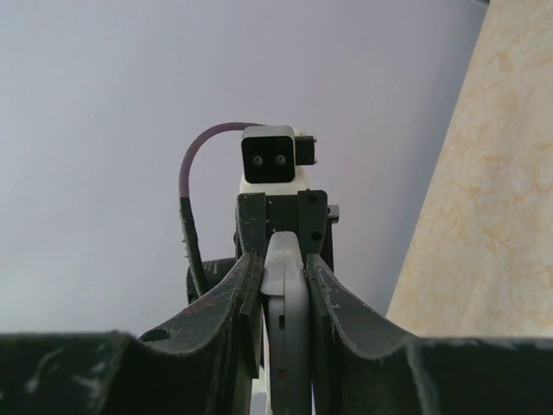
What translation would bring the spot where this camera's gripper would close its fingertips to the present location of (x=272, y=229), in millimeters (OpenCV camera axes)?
(-6, -6, 120)

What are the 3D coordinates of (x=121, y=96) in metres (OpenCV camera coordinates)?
(-0.275, -0.197, 0.675)

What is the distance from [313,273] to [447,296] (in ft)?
1.693

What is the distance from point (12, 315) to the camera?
70.4cm

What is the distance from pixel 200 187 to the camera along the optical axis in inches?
28.08

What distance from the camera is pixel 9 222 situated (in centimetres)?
68.2

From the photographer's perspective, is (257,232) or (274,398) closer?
(274,398)

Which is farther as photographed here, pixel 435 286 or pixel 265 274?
pixel 435 286

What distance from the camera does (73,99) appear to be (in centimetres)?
66.7

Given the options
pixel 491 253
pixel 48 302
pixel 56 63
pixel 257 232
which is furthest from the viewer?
pixel 48 302

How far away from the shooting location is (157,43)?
2.201 feet

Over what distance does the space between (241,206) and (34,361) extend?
0.776ft

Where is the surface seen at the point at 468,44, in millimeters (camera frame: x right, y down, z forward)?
(390, -331, 736)

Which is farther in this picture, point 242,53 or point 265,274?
point 242,53

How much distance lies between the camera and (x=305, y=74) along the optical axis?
2.323ft

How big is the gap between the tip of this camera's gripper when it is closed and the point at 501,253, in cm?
44.4

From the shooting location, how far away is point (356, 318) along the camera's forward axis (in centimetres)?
8.2

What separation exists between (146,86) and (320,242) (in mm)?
559

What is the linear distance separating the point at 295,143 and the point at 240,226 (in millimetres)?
80

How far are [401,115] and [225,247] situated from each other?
1.434 feet

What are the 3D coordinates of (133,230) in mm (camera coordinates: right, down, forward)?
(-266, 43, 709)

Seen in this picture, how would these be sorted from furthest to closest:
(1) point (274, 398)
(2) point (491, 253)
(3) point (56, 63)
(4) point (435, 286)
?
(3) point (56, 63)
(4) point (435, 286)
(2) point (491, 253)
(1) point (274, 398)

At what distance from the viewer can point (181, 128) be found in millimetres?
695

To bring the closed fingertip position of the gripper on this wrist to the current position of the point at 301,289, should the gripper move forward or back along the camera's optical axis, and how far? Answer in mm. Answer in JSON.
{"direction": "back", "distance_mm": 31}

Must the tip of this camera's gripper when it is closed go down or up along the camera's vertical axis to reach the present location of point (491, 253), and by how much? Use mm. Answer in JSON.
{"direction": "down", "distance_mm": 42}

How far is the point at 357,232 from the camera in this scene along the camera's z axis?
0.761 m

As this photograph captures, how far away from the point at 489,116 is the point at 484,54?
14.1cm
